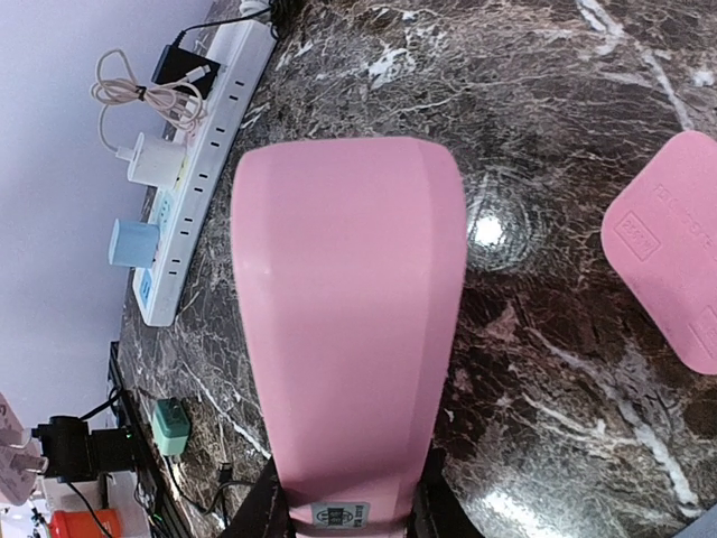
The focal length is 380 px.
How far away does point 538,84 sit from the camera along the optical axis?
133mm

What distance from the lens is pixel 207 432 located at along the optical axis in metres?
0.300

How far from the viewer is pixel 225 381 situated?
0.916 ft

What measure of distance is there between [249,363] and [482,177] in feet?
0.641

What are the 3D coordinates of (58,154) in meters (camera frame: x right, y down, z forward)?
(-0.409, -0.163, 0.420)

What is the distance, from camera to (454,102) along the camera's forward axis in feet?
0.530

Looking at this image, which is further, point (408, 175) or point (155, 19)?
point (155, 19)

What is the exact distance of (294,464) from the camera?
6.6 cm

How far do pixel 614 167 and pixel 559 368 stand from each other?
7.5 cm

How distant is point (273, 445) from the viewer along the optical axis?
6.6 cm

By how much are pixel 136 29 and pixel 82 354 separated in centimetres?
54.3

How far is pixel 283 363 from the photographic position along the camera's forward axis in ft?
0.180

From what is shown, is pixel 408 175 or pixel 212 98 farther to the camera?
pixel 212 98

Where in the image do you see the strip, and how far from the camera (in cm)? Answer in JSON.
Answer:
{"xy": [347, 325], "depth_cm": 5.2}

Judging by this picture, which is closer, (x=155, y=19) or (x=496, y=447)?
(x=496, y=447)

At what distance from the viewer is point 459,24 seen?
160 mm

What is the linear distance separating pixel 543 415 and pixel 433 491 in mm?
74

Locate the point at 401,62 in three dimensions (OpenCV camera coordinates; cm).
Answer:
(2.9, -11.2, 18.5)
